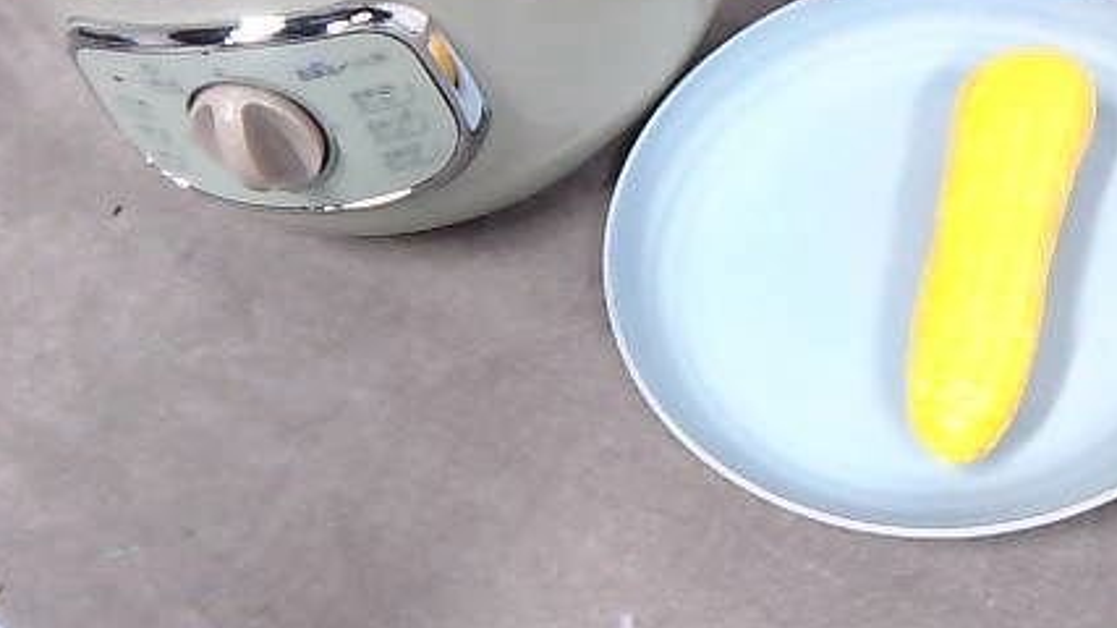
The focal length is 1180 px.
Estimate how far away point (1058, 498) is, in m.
0.33
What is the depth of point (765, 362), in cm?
37.1
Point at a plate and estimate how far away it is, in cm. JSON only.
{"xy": [754, 252], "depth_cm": 38.7}
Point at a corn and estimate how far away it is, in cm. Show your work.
Position in the image: (995, 252)
Opposite edges: (931, 239), (1050, 269)
Apparent size = sqrt((1050 - 931)^2 + (269 - 239)^2) = 123 px
Physical size: about 3.4 cm
Distance = focal length * physical size / apparent size = 1180 * 3.4 / 123 = 32.6 cm
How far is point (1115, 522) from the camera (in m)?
0.33
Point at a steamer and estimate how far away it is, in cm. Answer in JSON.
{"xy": [351, 19], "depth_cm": 31.8}
